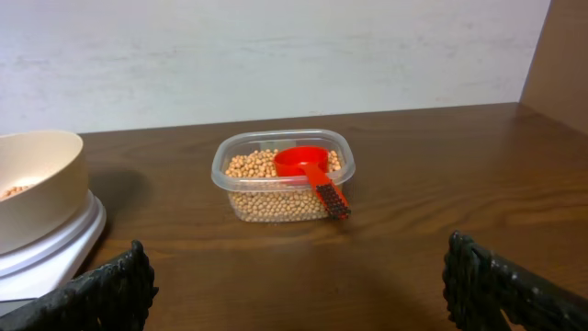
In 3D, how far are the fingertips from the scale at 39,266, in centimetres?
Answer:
31.4 centimetres
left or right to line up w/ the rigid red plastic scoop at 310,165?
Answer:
right
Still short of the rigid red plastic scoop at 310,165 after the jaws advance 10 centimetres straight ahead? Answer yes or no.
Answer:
yes
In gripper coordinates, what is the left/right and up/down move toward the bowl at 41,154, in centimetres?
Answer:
30.4 centimetres to the left / 6.7 centimetres down
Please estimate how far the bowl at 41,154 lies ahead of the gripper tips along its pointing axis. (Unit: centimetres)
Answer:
25.5 centimetres
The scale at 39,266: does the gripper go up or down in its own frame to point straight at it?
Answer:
down
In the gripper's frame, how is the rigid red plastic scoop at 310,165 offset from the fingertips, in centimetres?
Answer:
2.0 centimetres to the right / 6.3 centimetres down / 21.6 centimetres forward
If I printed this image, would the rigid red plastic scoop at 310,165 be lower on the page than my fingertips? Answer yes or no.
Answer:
no
